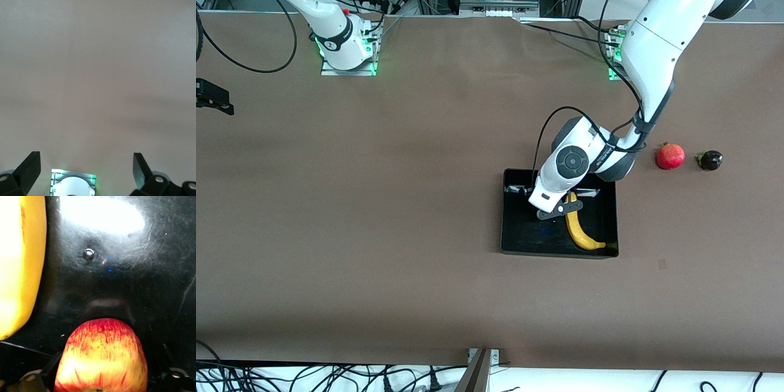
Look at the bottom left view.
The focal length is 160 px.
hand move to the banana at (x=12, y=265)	left by 60 millimetres, up by 87 millimetres, back by 54 millimetres
